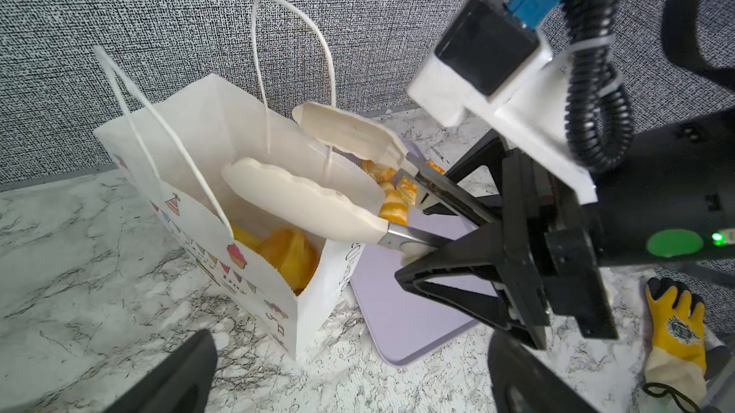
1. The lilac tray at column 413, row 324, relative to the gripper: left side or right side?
Aligning the TCP with the lilac tray at column 413, row 324 requires a shift to the right.
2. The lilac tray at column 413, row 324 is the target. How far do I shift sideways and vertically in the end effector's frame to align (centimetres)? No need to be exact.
The in-plane displacement from the gripper axis to the lilac tray at column 413, row 324 amounts to 10 centimetres right and 29 centimetres down.
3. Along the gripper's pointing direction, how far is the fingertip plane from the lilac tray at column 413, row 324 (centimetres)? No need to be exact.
The lilac tray at column 413, row 324 lies ahead of the gripper tips, along the gripper axis, by 24 centimetres.
